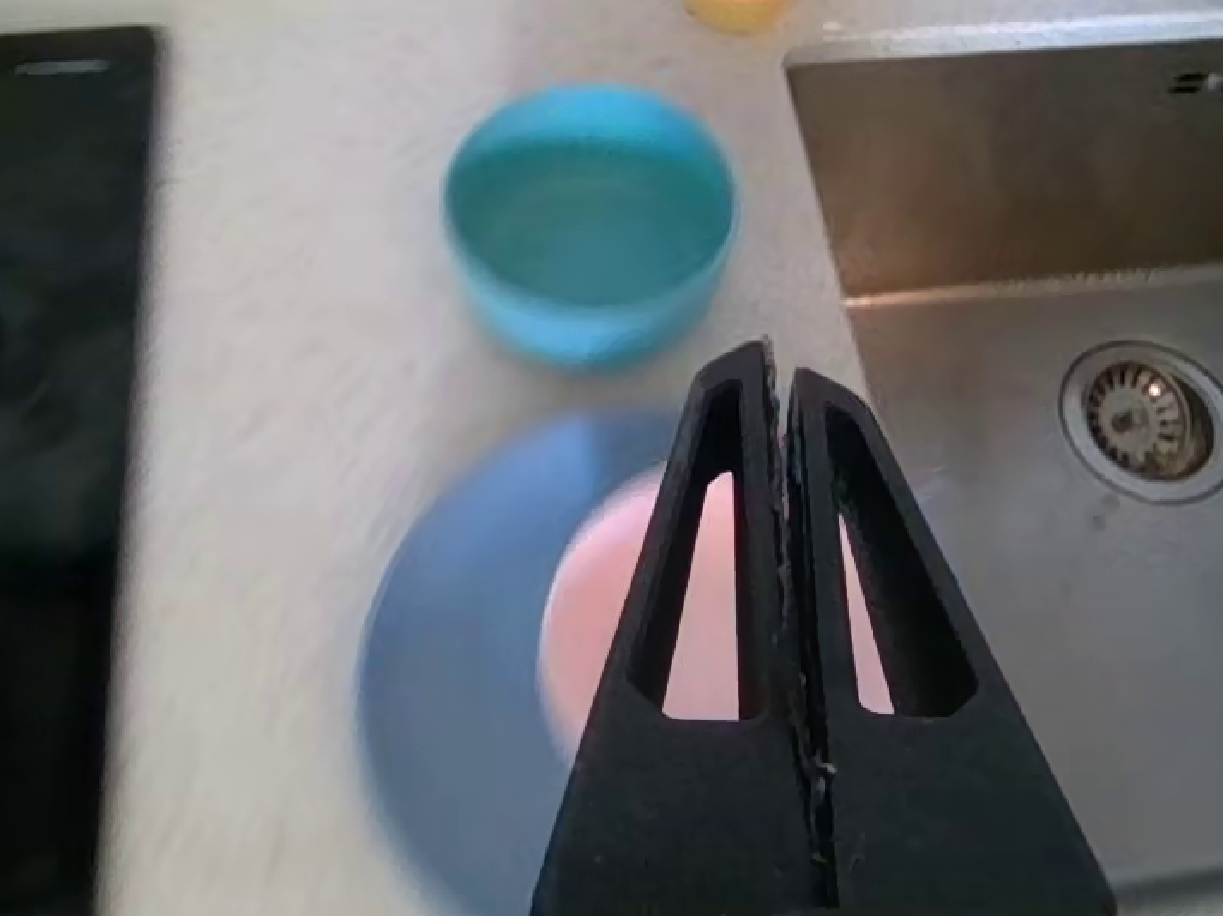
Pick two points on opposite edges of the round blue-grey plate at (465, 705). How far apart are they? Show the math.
Actual size ≈ 15.5 cm
Edge pixels: (416, 875), (547, 427)
Size in pixels = √((547 - 416)² + (875 - 427)²) = 467 px
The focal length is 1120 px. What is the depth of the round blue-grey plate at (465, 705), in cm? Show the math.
Depth = focal length × actual size / size in pixels = 1120 × 15.5 / 467 = 37.2 cm
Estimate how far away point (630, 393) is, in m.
0.44
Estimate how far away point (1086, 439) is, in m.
0.71
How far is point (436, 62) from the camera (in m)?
0.52
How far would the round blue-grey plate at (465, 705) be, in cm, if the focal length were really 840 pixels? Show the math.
Depth = focal length × actual size / size in pixels = 840 × 15.5 / 467 = 27.9 cm
